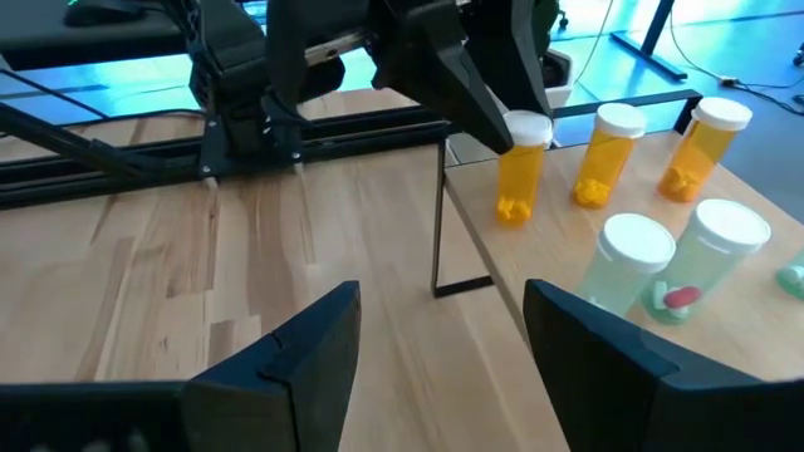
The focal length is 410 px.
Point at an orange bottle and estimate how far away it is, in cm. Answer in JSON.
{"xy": [518, 176], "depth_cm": 22.3}
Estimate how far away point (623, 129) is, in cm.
21.7
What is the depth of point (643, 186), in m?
0.275
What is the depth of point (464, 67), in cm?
18.7
